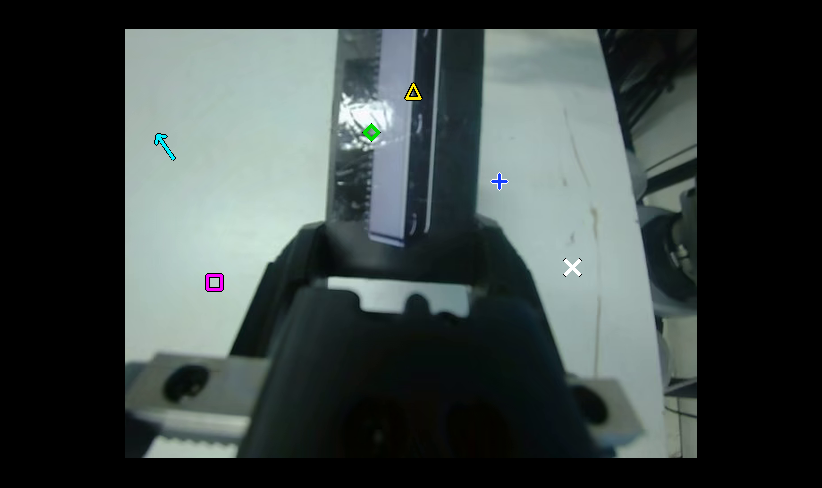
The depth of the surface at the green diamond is 9.7 centimetres.
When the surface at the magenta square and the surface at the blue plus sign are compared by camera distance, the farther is the surface at the blue plus sign.
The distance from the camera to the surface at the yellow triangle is 9.4 centimetres.
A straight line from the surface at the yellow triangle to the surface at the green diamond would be 2.1 centimetres long.
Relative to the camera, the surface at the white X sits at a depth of 20.3 centimetres.
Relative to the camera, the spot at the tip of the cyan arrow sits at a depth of 21.4 centimetres.
